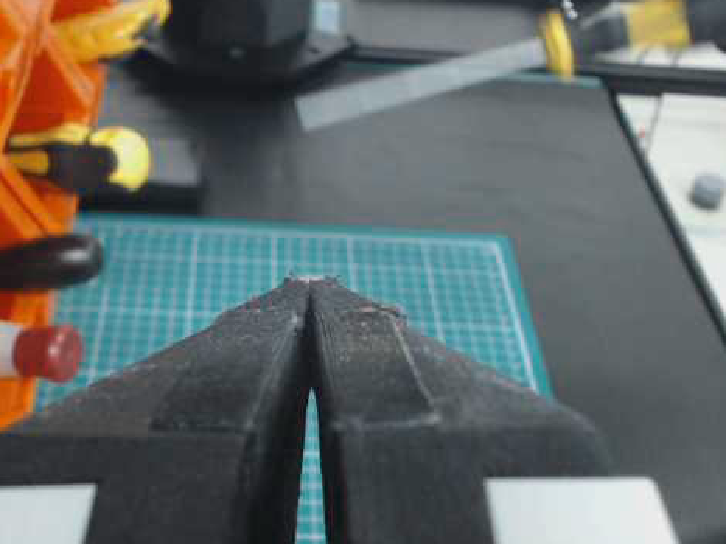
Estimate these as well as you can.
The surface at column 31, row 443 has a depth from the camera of 77 millimetres.
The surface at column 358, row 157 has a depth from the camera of 744 millimetres.
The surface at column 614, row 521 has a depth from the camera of 70 millimetres.
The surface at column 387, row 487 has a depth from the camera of 73 millimetres.
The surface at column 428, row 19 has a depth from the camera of 931 millimetres.
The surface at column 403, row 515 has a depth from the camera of 70 millimetres.
